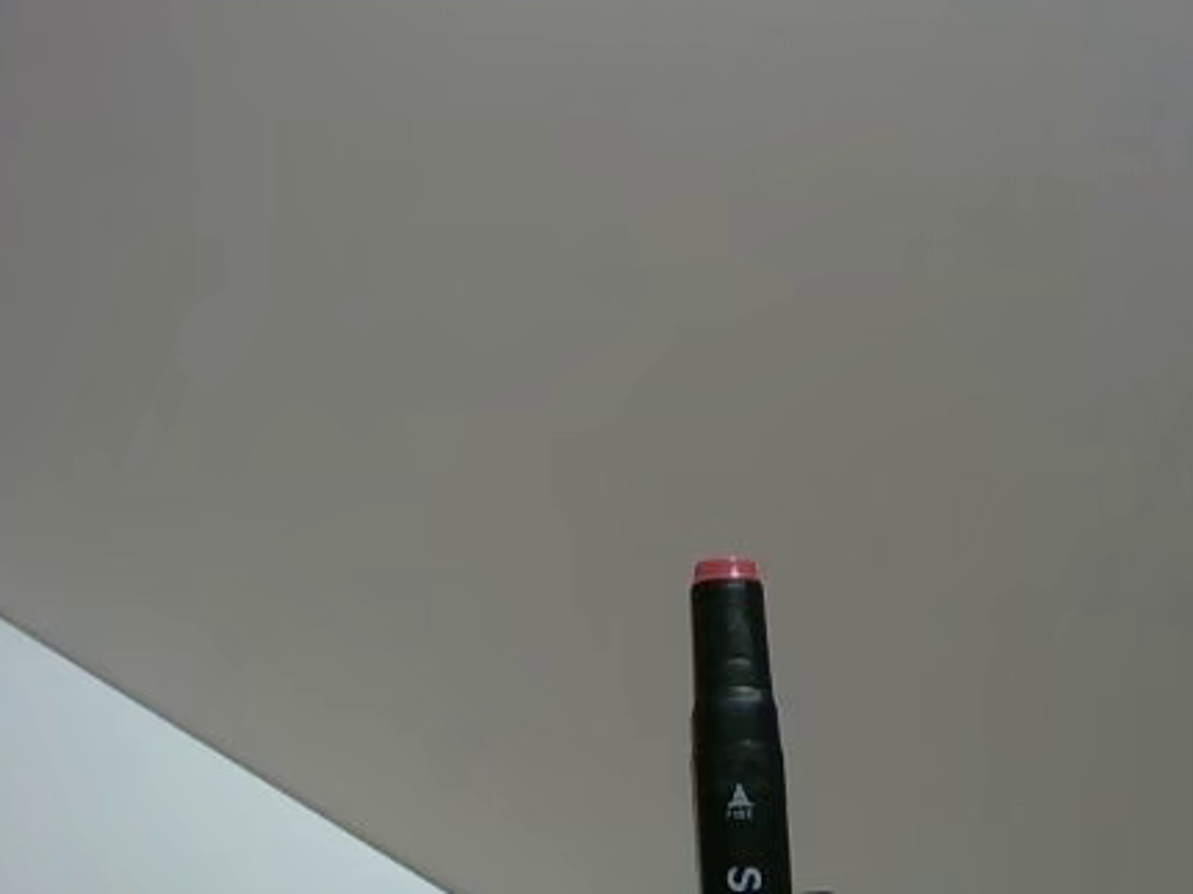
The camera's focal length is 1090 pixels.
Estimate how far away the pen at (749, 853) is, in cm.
15.9
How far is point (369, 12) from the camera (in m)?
0.468
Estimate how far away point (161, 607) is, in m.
0.609
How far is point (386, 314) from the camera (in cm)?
51.3
